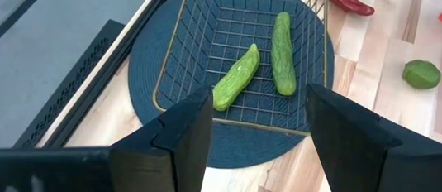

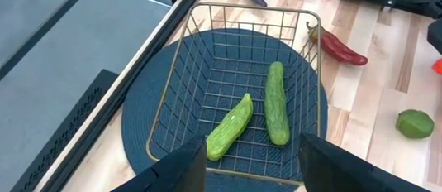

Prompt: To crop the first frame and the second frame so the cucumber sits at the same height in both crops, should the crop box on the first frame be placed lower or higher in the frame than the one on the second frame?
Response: higher

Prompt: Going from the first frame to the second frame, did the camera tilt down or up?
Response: up

